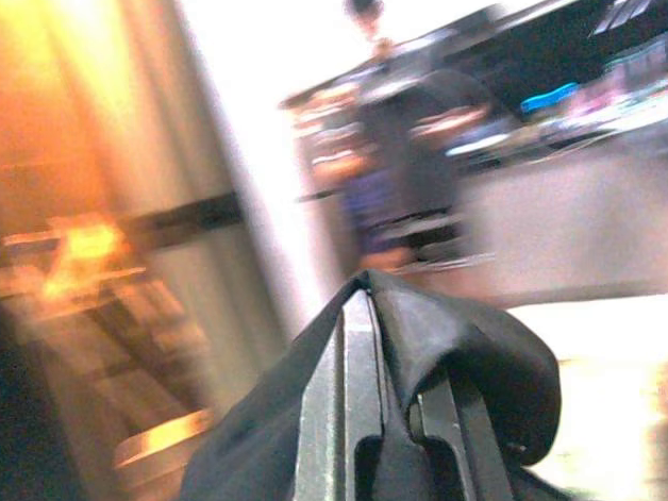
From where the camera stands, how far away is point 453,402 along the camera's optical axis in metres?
0.072

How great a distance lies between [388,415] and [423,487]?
0.011m

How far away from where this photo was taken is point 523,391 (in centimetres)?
8.6

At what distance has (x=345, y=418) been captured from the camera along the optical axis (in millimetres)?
69

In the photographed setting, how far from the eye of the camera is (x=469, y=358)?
0.079m

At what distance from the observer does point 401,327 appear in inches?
3.34

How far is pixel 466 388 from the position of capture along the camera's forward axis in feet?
0.251

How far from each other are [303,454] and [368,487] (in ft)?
0.036

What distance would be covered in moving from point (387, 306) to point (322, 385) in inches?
0.98

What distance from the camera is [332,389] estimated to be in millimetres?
74

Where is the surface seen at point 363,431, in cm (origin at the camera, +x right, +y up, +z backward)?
(0.5, -2.8, -6.7)

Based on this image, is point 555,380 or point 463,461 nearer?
point 463,461

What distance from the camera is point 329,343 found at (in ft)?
0.284

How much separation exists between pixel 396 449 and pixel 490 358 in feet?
0.084

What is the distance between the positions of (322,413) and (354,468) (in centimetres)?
1.0

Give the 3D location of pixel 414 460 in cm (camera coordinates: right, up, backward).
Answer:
(1.2, -3.2, -6.7)

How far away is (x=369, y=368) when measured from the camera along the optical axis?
77 millimetres

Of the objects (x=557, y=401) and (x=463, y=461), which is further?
(x=557, y=401)

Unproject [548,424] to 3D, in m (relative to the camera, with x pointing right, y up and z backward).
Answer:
(0.046, -0.037, -0.092)
